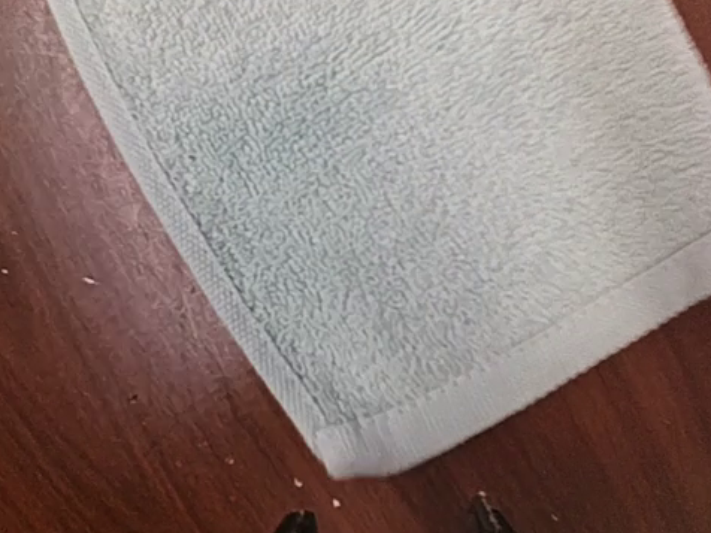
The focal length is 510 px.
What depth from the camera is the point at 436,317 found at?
113mm

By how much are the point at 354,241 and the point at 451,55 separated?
4.6cm

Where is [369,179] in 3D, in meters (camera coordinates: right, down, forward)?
(0.003, -0.019, 0.109)

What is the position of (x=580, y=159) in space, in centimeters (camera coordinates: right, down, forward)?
(5.0, -2.4, 10.5)

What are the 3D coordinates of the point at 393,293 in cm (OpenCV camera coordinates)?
(0.9, 0.6, 11.3)

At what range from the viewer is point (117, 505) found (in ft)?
0.433

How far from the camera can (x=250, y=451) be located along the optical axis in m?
0.124

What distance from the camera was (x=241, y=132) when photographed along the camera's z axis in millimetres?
110

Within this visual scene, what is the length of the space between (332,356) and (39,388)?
0.296 ft

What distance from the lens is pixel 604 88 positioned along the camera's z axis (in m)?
0.101

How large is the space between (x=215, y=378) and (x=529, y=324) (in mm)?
77

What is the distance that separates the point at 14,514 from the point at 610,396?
0.197 meters

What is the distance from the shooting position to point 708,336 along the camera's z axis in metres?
0.109

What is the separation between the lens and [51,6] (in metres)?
0.107

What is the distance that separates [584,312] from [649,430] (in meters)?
0.042

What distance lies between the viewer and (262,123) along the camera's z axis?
10.9 cm

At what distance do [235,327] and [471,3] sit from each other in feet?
0.302

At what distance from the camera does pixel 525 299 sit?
11.1cm
